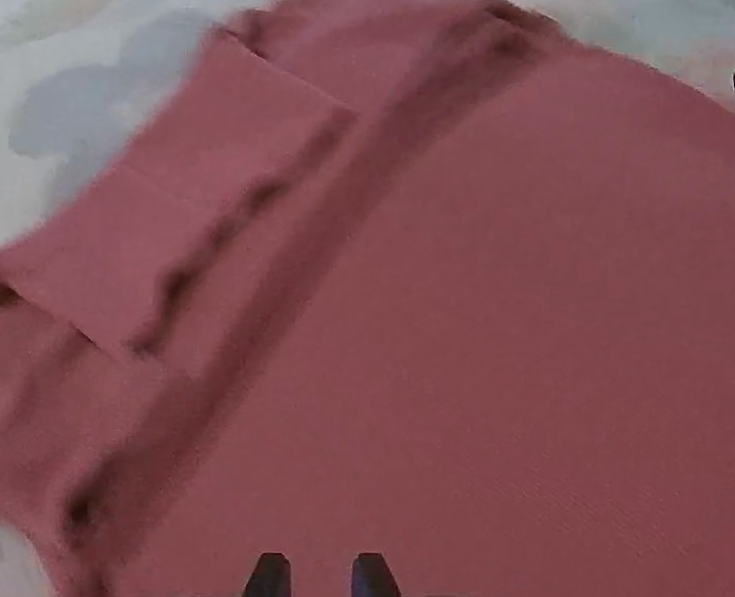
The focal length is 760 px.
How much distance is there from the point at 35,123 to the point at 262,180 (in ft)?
0.619

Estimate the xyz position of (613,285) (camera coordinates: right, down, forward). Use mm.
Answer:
(91, -6, 273)

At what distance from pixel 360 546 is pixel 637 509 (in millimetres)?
91

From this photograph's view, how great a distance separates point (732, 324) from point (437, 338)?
4.30 inches

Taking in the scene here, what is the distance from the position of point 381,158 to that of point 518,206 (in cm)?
6.9

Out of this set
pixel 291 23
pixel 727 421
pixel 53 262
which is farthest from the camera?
pixel 291 23

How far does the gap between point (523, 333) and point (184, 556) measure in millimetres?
145

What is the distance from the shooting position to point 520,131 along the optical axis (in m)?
0.331

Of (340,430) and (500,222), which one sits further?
(500,222)

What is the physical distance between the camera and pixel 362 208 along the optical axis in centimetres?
32.4

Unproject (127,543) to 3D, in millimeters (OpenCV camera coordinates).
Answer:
(-88, 89, 259)

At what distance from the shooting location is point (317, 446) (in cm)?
26.5

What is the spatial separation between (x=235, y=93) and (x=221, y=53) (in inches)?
1.66

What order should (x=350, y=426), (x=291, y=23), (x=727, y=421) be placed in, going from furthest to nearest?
1. (x=291, y=23)
2. (x=350, y=426)
3. (x=727, y=421)

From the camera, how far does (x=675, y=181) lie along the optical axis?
0.299 m

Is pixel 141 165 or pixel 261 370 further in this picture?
pixel 141 165

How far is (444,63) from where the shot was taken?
372 millimetres

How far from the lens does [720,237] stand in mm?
277

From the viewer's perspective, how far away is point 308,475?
26.0 centimetres

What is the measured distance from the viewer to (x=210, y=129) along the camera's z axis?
38.3 cm

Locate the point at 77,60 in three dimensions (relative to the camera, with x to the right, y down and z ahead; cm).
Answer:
(-18.7, -16.1, 45.8)

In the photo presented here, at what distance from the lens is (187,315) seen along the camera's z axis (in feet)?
1.033

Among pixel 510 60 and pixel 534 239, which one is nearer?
pixel 534 239
